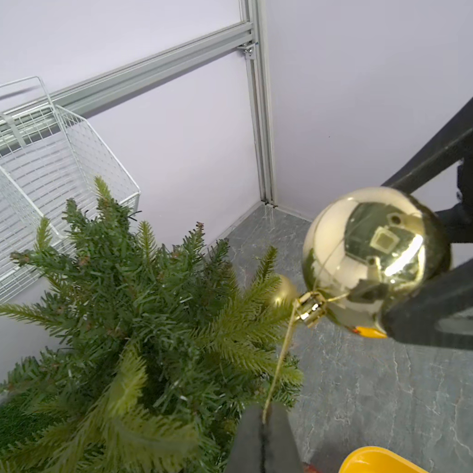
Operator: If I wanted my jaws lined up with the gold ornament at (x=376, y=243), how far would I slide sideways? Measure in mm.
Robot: My estimate is 40 millimeters right.
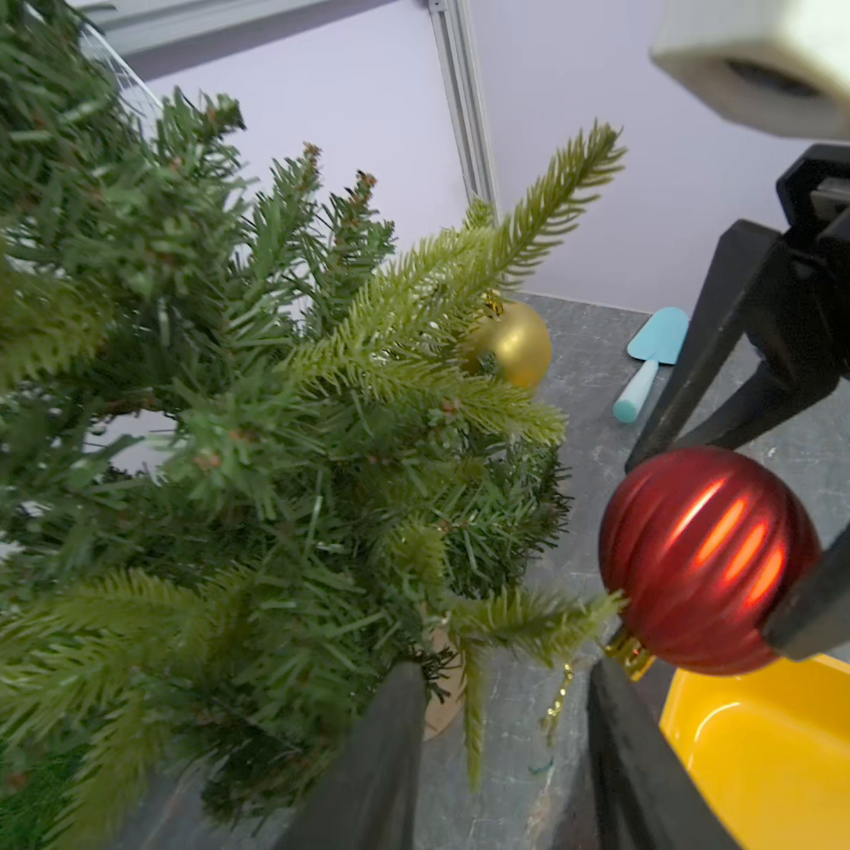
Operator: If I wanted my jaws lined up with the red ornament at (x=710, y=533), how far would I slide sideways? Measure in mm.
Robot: My estimate is 46 millimeters right.
